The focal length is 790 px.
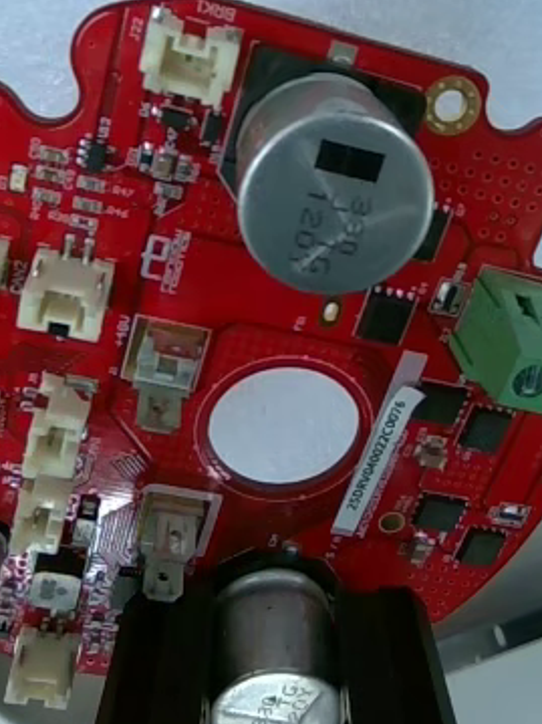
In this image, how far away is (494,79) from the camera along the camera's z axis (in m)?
0.128

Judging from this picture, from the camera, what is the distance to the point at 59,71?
11.3 centimetres

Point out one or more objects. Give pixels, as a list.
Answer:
- circuit board [57,216]

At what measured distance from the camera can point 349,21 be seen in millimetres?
120

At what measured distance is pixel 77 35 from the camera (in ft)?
0.370

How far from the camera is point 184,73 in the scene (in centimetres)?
11.2

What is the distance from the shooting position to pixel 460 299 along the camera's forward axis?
0.388 feet

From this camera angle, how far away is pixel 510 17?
12.2 centimetres
